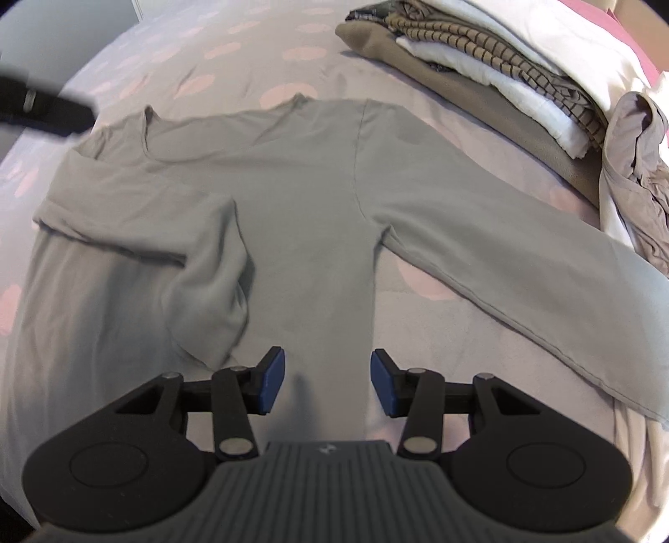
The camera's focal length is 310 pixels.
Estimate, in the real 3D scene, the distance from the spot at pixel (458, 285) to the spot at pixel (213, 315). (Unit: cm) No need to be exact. Approximately 19 cm
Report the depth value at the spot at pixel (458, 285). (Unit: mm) Approximately 227 mm
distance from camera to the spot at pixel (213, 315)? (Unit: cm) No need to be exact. Approximately 23 cm
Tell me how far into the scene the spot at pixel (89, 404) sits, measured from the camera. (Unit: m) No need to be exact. Approximately 0.20 m
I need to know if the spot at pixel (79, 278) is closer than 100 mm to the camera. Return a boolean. False
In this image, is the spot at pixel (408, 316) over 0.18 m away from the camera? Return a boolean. True
